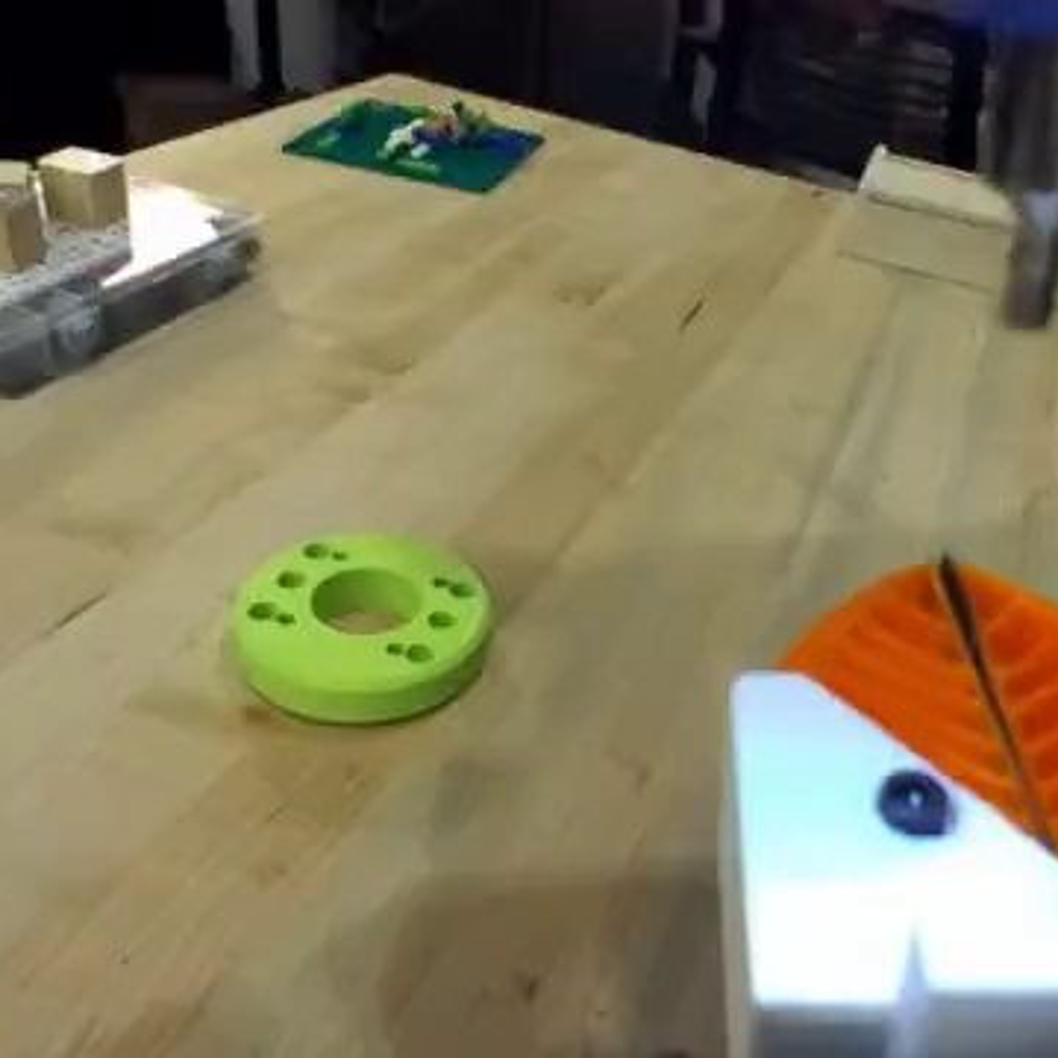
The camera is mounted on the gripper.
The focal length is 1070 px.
**width of the lime-green disc? Report lengths in centimetres. Use a full sentence.**
The width across the lime-green disc works out to 8.7cm.

**Based on this photo, what's the distance between the lime-green disc at [362, 606] and the green board at [468, 166]? Report lengths in centimetres. Use a full sentence.**
In the real scene, the lime-green disc at [362, 606] and the green board at [468, 166] are separated by 54.3cm, point to point.

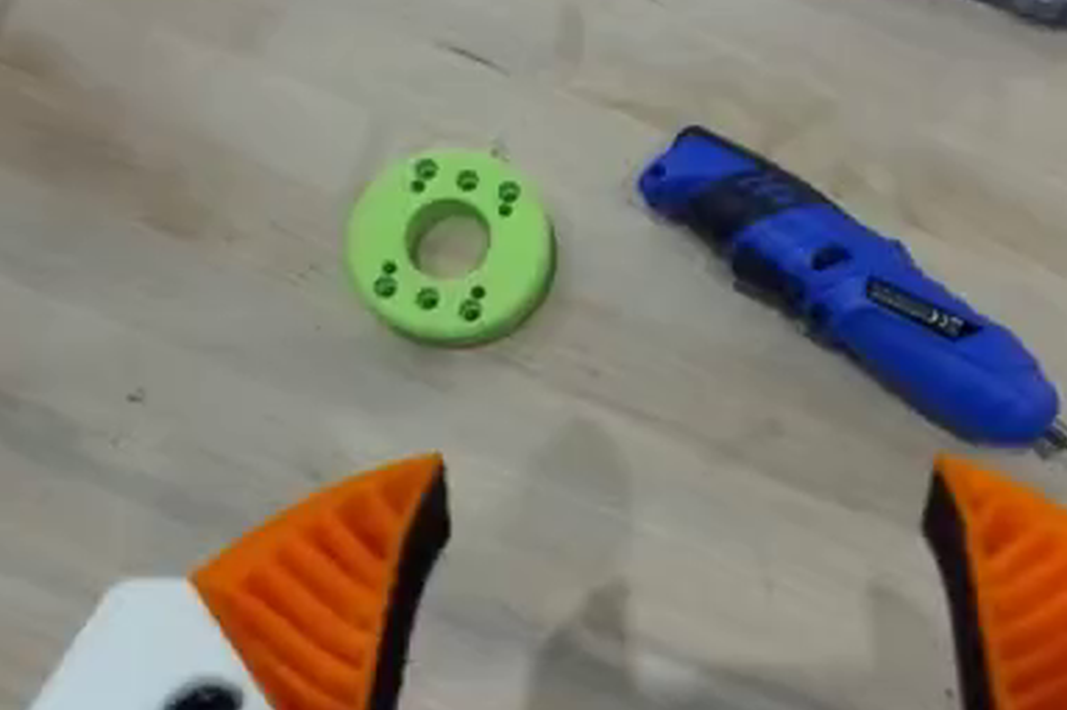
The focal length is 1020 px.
**width of the blue handle? Report lengths in centimetres. Use a full sentence.**
The width across the blue handle works out to 5.3cm.

**Based on this photo, what's the distance between the green disc at [441, 185] and the blue handle at [814, 260]? Report lengths in centimetres. Use a full sentence.**
In the real scene, the green disc at [441, 185] and the blue handle at [814, 260] are separated by 17.0cm, point to point.

